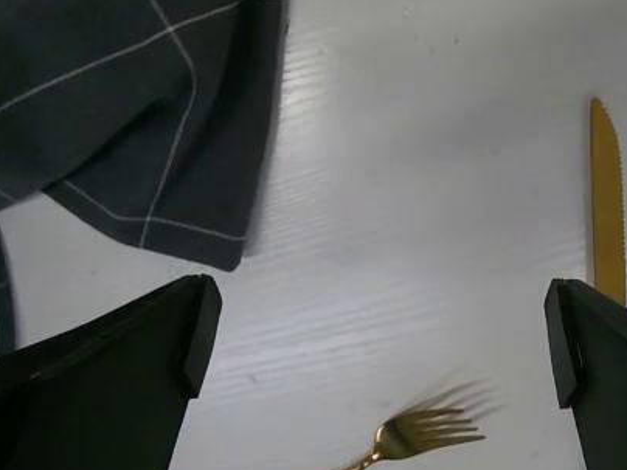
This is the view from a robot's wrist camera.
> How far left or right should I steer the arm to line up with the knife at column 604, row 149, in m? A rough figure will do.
Close to 0.09 m to the right.
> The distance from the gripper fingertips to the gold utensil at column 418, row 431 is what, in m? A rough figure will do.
Close to 0.17 m.
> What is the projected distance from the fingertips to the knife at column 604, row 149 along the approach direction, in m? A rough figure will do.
Roughly 0.10 m ahead of the tips.
